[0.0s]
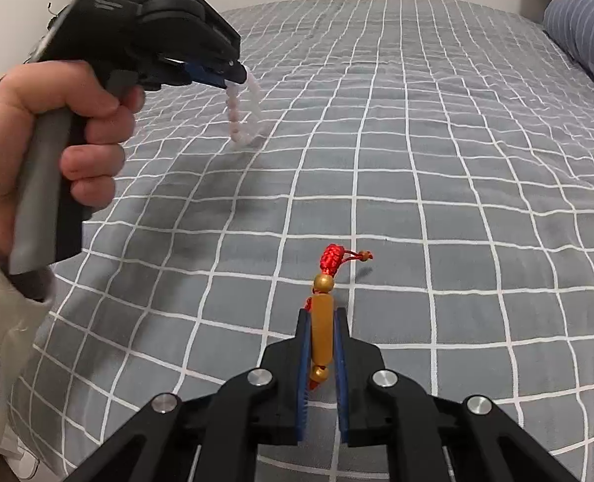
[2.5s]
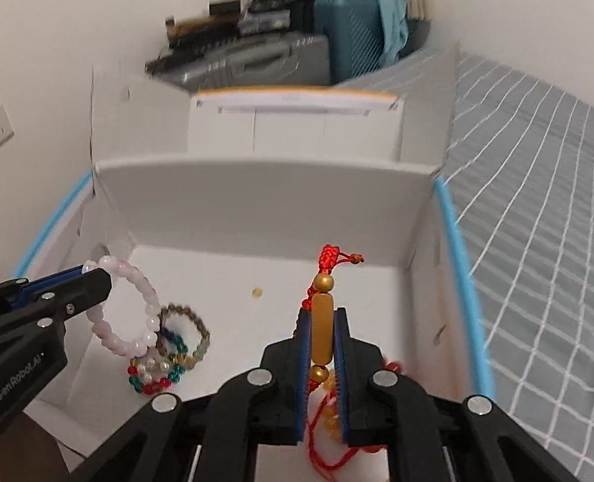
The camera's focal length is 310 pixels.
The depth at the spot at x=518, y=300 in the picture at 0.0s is 0.154m.
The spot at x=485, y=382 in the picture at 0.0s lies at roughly 0.129m from the camera.
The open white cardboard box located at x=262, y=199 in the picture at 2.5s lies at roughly 0.265m from the camera.
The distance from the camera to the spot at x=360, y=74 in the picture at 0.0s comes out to 0.438m.
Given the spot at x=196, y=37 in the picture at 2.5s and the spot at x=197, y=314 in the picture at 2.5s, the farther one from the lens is the spot at x=196, y=37 in the picture at 2.5s.
